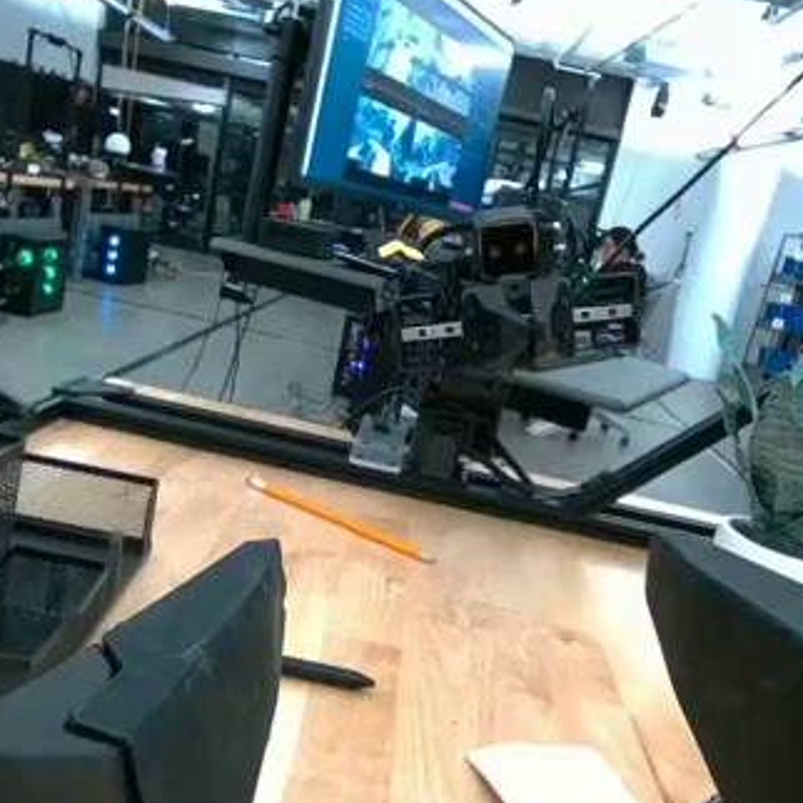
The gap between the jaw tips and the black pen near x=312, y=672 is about 35.5 cm.
